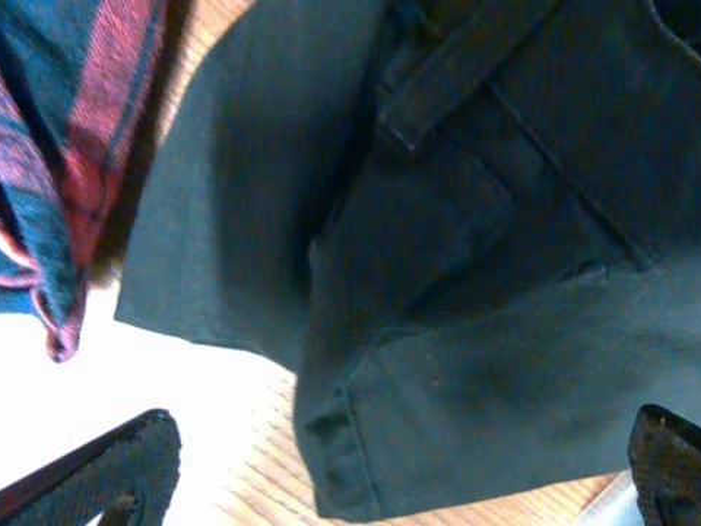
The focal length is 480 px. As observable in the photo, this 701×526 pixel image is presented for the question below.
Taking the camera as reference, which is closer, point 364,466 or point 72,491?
point 72,491

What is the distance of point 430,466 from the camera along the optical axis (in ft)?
0.550

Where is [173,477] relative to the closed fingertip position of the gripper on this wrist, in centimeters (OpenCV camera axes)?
(-4.4, 1.0, 0.5)

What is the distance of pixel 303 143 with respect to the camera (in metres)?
0.132

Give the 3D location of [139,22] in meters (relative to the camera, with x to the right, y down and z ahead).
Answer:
(-0.057, -0.065, 0.134)

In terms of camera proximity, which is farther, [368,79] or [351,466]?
[351,466]

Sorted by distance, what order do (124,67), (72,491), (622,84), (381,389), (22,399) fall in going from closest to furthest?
(72,491)
(622,84)
(124,67)
(381,389)
(22,399)

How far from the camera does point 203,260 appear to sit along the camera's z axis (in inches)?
5.85

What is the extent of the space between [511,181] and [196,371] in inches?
5.43

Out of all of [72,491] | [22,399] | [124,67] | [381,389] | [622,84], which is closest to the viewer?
[72,491]

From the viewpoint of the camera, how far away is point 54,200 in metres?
0.128

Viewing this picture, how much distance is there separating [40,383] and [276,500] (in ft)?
0.336

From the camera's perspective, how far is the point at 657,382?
6.08 inches

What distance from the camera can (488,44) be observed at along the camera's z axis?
0.115 m

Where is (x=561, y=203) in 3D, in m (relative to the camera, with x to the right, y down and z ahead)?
(0.055, -0.015, 0.119)

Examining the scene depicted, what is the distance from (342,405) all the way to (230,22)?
0.424ft

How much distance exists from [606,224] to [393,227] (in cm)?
5.7

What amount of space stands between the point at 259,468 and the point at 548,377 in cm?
12.3

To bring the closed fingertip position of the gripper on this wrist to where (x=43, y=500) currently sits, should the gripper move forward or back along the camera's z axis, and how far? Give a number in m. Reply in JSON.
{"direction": "back", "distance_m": 0.028}

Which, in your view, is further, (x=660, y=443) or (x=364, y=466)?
(x=364, y=466)

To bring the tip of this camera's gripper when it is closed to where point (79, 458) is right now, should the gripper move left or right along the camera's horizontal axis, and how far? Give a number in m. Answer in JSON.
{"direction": "left", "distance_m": 0.050}

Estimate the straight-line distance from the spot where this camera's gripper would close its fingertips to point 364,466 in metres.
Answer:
0.080

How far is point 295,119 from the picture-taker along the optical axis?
5.16 inches

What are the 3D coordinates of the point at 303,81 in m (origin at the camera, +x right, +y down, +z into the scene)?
(-0.012, -0.049, 0.129)

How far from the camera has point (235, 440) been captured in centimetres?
19.6

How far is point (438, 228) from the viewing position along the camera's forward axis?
12.2 cm

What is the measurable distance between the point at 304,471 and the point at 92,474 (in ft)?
0.456
